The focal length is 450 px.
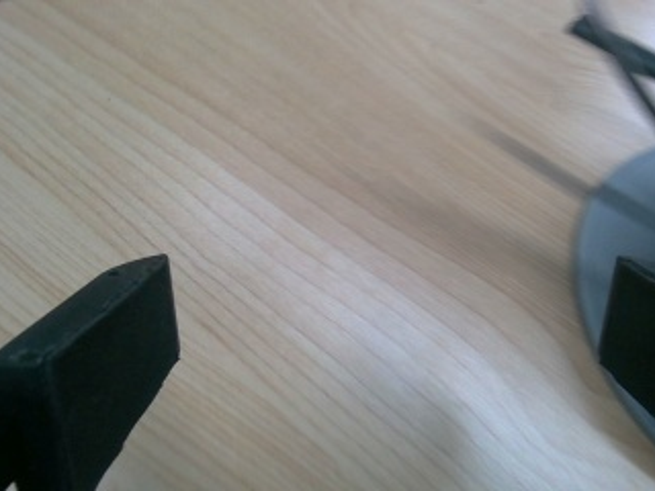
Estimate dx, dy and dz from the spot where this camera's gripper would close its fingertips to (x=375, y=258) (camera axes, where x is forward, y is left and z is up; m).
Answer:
(0.063, -0.005, 0.001)

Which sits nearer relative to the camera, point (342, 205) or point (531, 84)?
point (342, 205)

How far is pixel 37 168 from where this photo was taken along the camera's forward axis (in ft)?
0.64

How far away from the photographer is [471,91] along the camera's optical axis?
0.21 metres

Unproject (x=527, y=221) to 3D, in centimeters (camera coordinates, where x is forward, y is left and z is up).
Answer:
(18.1, -8.3, 1.0)

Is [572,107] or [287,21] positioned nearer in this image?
[572,107]

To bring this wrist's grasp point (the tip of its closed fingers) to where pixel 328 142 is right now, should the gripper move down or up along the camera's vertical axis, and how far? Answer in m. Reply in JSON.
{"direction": "up", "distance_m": 0.053}

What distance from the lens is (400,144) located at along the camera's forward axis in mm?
200

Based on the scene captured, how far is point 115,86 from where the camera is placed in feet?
0.71

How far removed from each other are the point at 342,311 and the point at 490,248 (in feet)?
0.21

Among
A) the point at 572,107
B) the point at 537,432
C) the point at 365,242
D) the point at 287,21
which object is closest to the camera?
the point at 537,432

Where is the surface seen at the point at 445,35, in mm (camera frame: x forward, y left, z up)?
(232, -62, 111)

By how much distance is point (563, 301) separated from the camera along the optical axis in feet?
0.54

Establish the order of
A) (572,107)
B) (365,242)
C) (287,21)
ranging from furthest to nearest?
(287,21) > (572,107) > (365,242)

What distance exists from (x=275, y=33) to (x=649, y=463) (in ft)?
0.80

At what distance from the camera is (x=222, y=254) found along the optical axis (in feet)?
0.58

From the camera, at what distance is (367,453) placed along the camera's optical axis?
0.471 feet

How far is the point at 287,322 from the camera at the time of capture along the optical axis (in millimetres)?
164

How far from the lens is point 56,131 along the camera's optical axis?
0.672ft

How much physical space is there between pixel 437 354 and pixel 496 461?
0.04m

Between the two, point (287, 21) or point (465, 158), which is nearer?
point (465, 158)

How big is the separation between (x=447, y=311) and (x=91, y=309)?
0.413 feet

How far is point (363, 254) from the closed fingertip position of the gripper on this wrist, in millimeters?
63

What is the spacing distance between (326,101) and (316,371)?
0.412ft

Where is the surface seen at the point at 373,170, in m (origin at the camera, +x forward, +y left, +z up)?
(0.193, -0.020, 0.032)

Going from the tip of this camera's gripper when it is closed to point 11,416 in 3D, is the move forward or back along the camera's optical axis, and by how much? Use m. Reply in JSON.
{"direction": "back", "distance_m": 0.054}

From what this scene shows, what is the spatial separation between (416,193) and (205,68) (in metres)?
0.12
